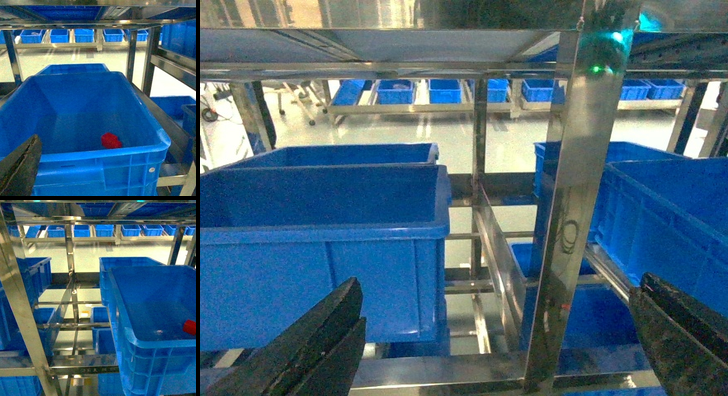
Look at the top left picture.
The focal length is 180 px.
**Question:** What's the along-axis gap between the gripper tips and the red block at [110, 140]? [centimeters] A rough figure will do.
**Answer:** approximately 31 centimeters

